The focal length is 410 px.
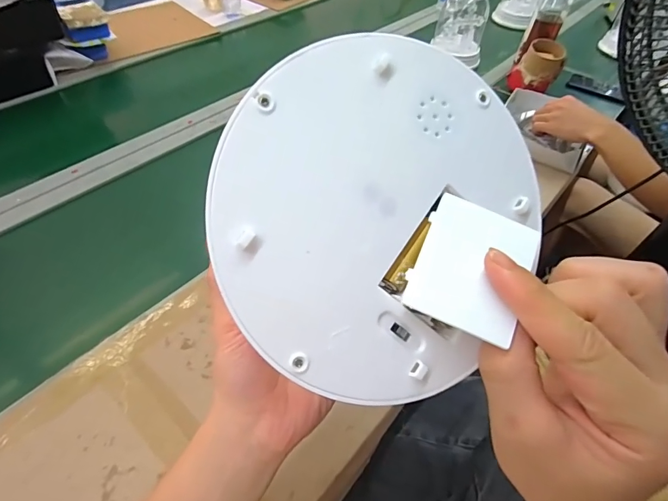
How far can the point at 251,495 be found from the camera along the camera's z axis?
265 millimetres

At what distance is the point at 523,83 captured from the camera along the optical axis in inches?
40.92

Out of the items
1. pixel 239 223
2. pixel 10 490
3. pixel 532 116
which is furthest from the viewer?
pixel 532 116

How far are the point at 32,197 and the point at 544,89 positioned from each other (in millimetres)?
1181

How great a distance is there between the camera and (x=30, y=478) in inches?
16.91

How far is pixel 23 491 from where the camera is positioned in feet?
1.383

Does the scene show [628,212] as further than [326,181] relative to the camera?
Yes

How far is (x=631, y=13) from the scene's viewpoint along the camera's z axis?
387 mm

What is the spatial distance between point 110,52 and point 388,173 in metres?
1.150

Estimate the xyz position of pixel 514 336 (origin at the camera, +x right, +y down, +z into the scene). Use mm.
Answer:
(74, 35, 167)

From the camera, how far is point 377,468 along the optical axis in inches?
22.38

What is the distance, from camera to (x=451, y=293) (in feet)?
0.562

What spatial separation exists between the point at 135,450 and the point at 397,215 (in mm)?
450

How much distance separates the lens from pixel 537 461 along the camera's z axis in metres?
0.171

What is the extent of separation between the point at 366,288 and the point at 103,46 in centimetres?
117.6

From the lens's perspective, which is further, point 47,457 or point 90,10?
point 90,10

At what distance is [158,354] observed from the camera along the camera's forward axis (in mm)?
532

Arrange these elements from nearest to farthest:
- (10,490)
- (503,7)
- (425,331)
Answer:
1. (425,331)
2. (10,490)
3. (503,7)

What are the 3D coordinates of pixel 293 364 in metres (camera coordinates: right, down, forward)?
(-0.016, 0.045, 0.161)

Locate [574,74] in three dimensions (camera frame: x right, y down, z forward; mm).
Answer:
(678, -496, 1149)

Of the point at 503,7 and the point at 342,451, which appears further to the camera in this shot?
the point at 503,7

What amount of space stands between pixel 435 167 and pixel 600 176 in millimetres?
1087

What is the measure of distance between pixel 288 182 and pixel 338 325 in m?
0.061
